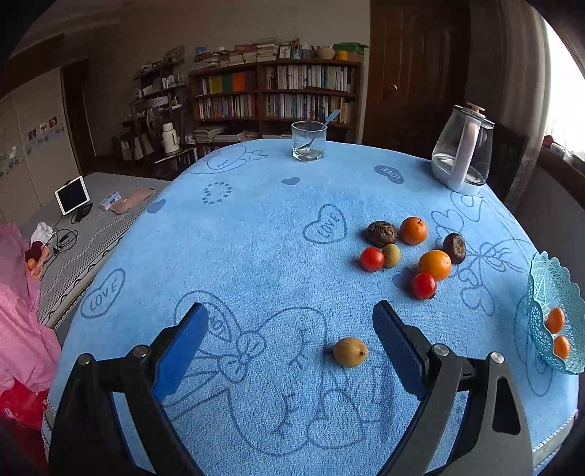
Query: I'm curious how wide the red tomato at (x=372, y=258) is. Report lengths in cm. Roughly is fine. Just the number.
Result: 3
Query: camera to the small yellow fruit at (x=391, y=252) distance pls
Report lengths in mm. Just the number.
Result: 241
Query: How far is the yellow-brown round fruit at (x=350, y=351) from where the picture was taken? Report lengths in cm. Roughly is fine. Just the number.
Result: 16
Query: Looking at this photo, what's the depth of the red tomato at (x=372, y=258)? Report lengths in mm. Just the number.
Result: 235
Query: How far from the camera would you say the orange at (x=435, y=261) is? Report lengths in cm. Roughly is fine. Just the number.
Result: 22
